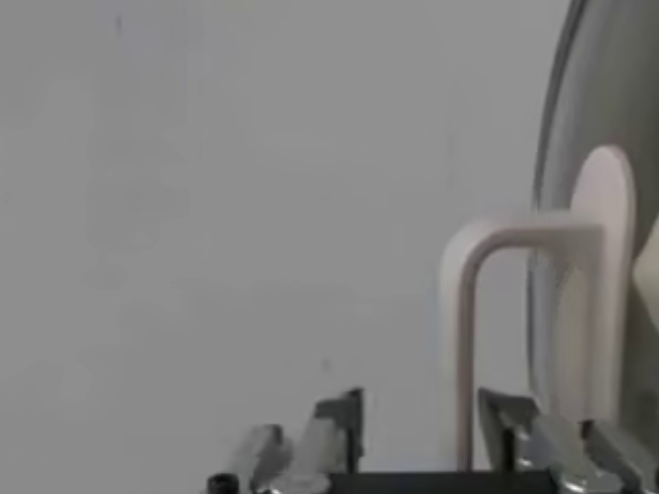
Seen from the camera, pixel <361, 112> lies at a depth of 45cm.
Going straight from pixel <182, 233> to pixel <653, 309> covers 32cm.
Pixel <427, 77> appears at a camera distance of 45cm.
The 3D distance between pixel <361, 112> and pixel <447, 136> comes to 6cm.
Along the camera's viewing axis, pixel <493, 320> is 47cm out.
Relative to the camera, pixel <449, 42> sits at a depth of 44cm.
